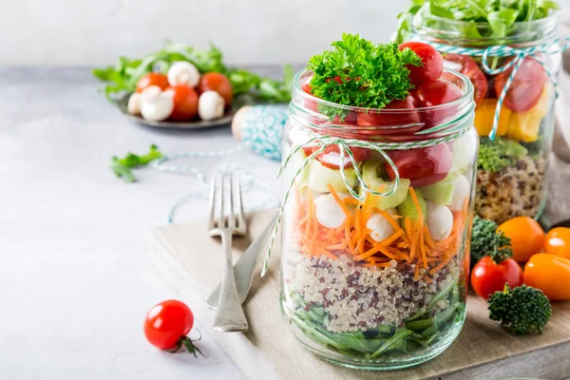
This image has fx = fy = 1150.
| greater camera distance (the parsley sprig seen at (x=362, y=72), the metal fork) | The metal fork |
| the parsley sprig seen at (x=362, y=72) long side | 0.052 metres |
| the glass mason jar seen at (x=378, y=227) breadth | 0.091 metres |
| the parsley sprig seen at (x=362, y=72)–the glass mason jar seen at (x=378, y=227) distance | 0.074 metres |
